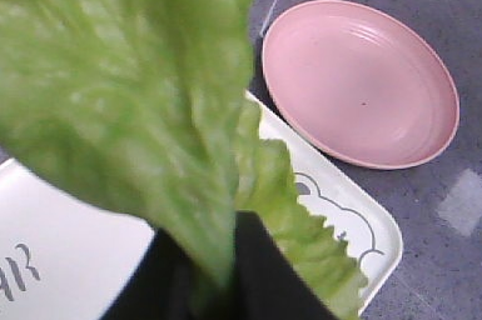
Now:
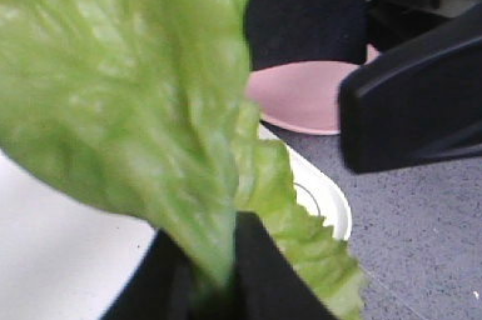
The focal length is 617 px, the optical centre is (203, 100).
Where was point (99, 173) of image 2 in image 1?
moved
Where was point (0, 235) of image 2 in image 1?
[101, 232]
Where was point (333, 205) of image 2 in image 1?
[387, 232]
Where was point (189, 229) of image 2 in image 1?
moved
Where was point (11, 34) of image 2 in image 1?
moved
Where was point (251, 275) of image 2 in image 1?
on the gripper
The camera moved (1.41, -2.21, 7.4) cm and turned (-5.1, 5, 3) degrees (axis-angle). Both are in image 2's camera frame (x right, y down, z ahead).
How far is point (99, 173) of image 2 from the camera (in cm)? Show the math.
In image 1: it moved, so can't triangulate
Depth ≈ 10.1 cm
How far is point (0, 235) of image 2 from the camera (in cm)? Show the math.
In image 1: (101, 232)
Lens distortion: small
Without the rotation = (101, 232) rotated by (5.1, -5, -3) degrees = (52, 184)
Disparity in x = 52 - 0 = 52 px
Pixels from centre = 52 - 203 = -151 px
Depth = (focal length × move right - pixels from centre × move ahead) / disparity = (617 × 1.41 - (-151) × 7.4) / 52 = (869.97 - (-1117.4)) / 52 = 1987.37 / 52 = 38.2 cm
